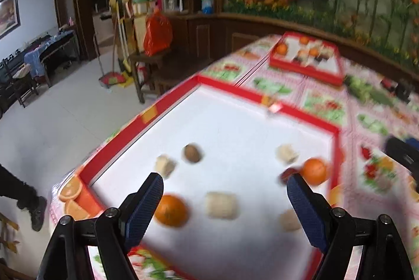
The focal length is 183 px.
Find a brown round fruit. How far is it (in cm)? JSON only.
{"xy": [192, 152], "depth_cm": 20.2}
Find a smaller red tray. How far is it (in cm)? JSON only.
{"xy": [307, 73], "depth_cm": 40.6}
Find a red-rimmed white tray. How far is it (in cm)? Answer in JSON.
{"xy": [303, 114], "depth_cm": 26.9}
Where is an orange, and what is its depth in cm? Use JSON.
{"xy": [170, 210], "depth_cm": 14.5}
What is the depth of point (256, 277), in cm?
12.0
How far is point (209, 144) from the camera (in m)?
0.24
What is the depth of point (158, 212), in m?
0.14
